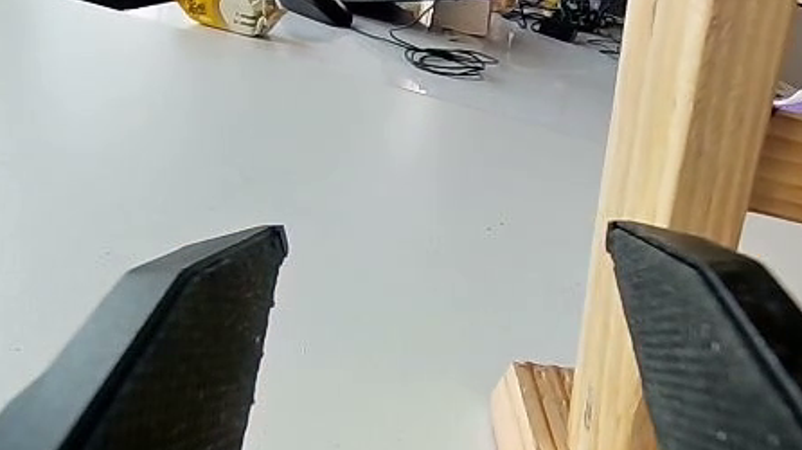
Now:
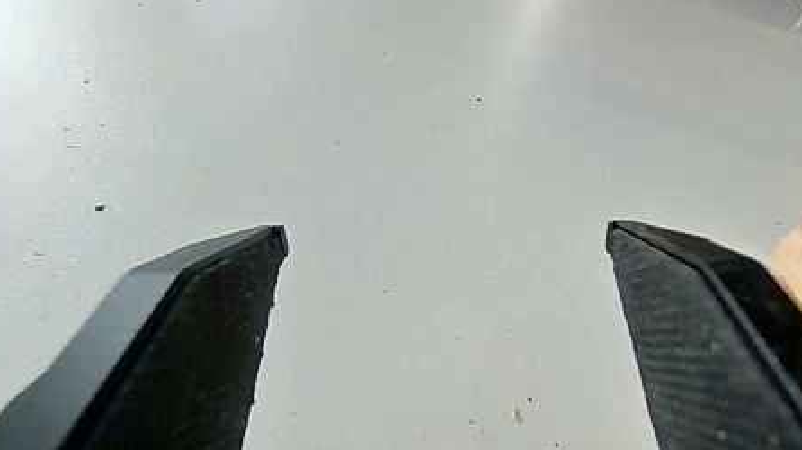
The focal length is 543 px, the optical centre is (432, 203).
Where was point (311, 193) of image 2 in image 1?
out of view
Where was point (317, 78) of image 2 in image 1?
[2, 309]
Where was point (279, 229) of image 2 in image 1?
on the gripper
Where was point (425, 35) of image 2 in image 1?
[182, 214]
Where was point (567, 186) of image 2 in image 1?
[293, 413]
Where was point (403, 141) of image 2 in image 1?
hidden
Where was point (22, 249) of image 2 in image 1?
out of view
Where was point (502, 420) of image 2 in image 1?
out of view
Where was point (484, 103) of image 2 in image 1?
hidden
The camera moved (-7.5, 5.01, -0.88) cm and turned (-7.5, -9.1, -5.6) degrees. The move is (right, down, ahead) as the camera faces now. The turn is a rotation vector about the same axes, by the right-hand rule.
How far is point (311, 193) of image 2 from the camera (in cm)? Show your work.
Same point in image 1: out of view, so can't triangulate
Estimated depth ≈ 17.4 cm
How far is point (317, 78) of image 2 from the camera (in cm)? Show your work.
Same point in image 1: (2, 309)
Lens distortion: small
With the camera's turn undone = (2, 309) rotated by (7.5, 9.1, 5.6) degrees = (127, 196)
Disparity in x = 127 − 317 = -190 px
Pixels from centre = 127 − 432 = -305 px
Depth = (focal length × move right − pixels from centre × move ahead) ÷ disparity = (543 × (-7.5) − (-305) × (-0.88)) ÷ (-190) = (-4072.5 − 268.4) ÷ (-190) = -4340.9 ÷ (-190) = 22.8 cm
